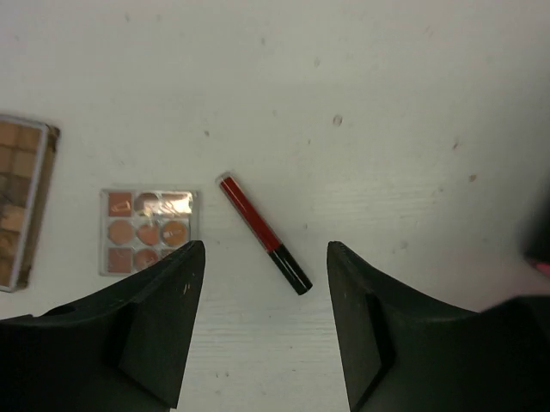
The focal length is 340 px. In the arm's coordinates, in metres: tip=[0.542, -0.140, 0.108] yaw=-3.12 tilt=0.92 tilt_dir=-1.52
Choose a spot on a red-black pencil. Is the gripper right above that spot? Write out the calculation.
Red-black pencil: at (262, 233)
Where the gripper would land: (274, 237)
Error right in the image ≈ -0.008 m
Error up in the image ≈ 0.003 m
Image right, in the arm's axes = (cos(yaw), sin(yaw)) = (cos(-3.12), sin(-3.12)) = (-1.000, -0.022)
Image up, in the arm's axes = (-sin(yaw), cos(yaw)) = (0.022, -1.000)
Move = error right × image right + error up × image up = -0.008 × (-1.000, -0.022) + 0.003 × (0.022, -1.000) = (0.008, -0.003) m
Target = tip + move = (0.542, -0.140) + (0.008, -0.003) = (0.550, -0.143) m
Length of the move = √(0.008² + (-0.003)²) = 0.009 m
Lined up (within 0.02 m)? 0.009 < 0.02, so yes
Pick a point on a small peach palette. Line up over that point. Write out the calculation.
Small peach palette: at (150, 233)
Where the gripper would land: (274, 237)
Error right in the image ≈ -0.093 m
Error up in the image ≈ 0.003 m
Image right, in the arm's axes = (cos(yaw), sin(yaw)) = (cos(-3.12), sin(-3.12)) = (-1.000, -0.022)
Image up, in the arm's axes = (-sin(yaw), cos(yaw)) = (0.022, -1.000)
Move = error right × image right + error up × image up = -0.093 × (-1.000, -0.022) + 0.003 × (0.022, -1.000) = (0.093, -0.001) m
Target = tip + move = (0.542, -0.140) + (0.093, -0.001) = (0.635, -0.141) m
Length of the move = √(0.093² + (-0.001)²) = 0.093 m
Lined up before the move (within 0.02 m)? 0.093 ≥ 0.02, so no
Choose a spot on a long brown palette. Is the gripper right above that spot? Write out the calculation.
Long brown palette: at (21, 202)
Where the gripper would land: (274, 237)
Error right in the image ≈ -0.189 m
Error up in the image ≈ 0.027 m
Image right, in the arm's axes = (cos(yaw), sin(yaw)) = (cos(-3.12), sin(-3.12)) = (-1.000, -0.022)
Image up, in the arm's axes = (-sin(yaw), cos(yaw)) = (0.022, -1.000)
Move = error right × image right + error up × image up = -0.189 × (-1.000, -0.022) + 0.027 × (0.022, -1.000) = (0.190, -0.023) m
Target = tip + move = (0.542, -0.140) + (0.190, -0.023) = (0.732, -0.163) m
Length of the move = √(0.190² + (-0.023)²) = 0.191 m
Lined up (within 0.02 m)? 0.191 ≥ 0.02, so no
